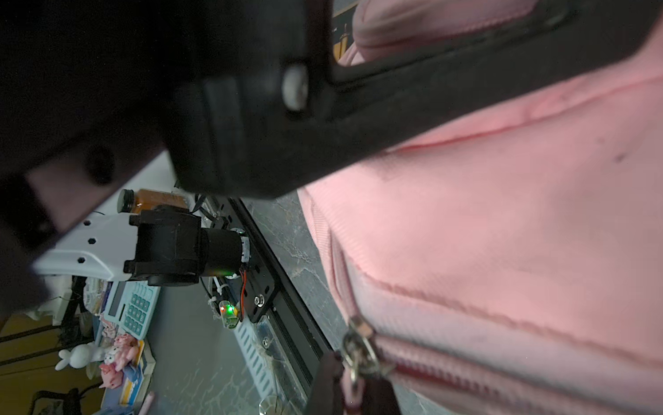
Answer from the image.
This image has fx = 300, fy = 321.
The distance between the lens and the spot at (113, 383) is 645 millimeters.
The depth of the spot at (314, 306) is 355 millimeters.
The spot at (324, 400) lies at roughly 71 millimeters from the camera.
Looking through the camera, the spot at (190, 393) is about 511 millimeters away.
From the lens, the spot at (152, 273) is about 343 millimeters away.
